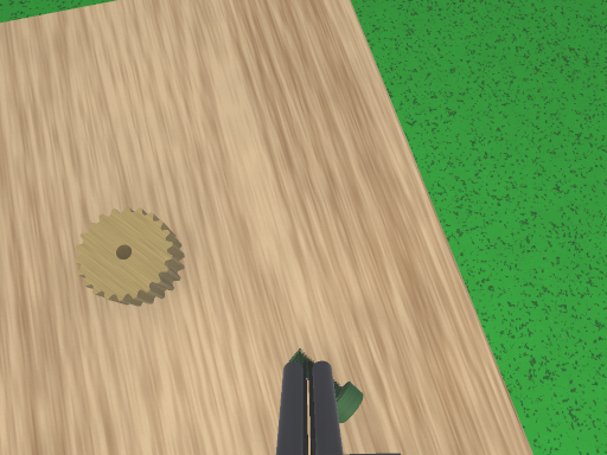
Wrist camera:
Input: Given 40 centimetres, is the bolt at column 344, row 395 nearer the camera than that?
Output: Yep
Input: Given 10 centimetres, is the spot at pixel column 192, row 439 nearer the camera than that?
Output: Nope
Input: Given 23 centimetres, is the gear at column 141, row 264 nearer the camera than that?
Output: Yep
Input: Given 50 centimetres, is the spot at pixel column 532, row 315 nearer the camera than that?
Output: Nope
